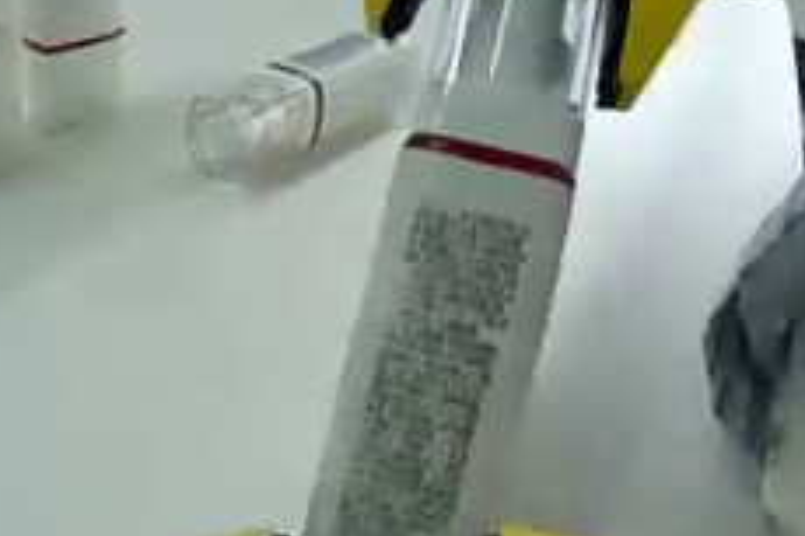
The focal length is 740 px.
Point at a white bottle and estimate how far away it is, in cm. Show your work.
Pixel: (442, 362)
Endpoints: (376, 259), (546, 301)
Span in the image = √((546 - 376)² + (301 - 259)²) = 175 px
True span ≈ 2.5 cm
Distance from the camera = focal length · true span / span in the image = 740 · 2.5 / 175 = 10.6 cm
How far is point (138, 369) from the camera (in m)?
0.17
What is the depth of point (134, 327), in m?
0.18
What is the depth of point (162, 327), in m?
0.18
